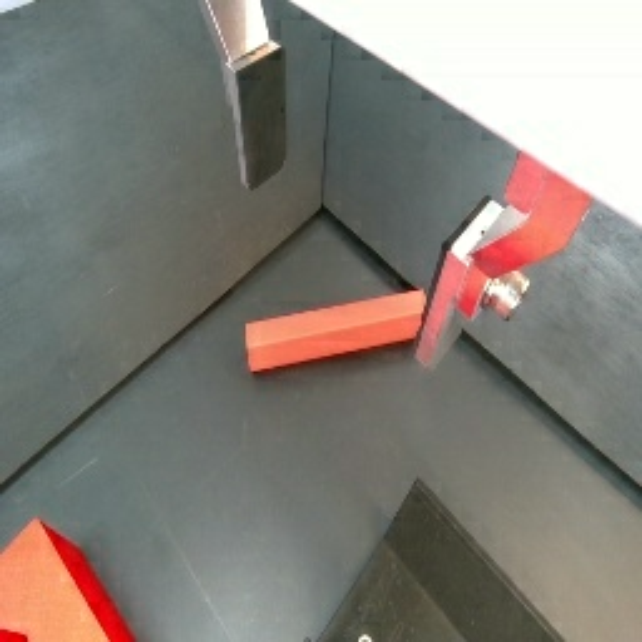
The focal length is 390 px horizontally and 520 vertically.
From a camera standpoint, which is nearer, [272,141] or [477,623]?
[272,141]

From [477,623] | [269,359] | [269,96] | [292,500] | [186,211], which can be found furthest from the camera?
[186,211]

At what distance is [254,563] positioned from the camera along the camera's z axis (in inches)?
10.29

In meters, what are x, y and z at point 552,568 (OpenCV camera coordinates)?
(0.160, 0.122, 0.260)

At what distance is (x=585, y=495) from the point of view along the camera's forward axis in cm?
28.2

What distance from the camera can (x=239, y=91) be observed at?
0.466ft

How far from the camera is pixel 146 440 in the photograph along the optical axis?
0.301 meters

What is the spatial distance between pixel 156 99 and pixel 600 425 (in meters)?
0.393

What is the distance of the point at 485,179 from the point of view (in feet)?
1.080

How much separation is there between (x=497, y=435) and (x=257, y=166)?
0.245 metres

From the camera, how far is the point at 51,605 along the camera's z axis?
205mm

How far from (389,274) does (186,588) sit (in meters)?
0.259

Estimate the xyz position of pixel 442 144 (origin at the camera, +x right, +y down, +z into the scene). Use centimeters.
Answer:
(11.5, -12.0, 34.7)

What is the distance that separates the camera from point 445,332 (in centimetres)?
12.3

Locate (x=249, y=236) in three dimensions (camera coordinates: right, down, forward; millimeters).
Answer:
(-60, -61, 367)

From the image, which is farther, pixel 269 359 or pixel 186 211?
pixel 186 211

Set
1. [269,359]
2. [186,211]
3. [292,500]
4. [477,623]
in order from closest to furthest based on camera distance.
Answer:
[477,623] < [292,500] < [269,359] < [186,211]

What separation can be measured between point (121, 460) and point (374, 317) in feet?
0.694

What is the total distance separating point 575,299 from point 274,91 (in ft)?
0.862

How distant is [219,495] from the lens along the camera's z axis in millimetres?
282

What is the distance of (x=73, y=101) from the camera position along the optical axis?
291 mm

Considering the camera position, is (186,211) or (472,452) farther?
(186,211)

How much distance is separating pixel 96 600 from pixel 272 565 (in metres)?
0.104
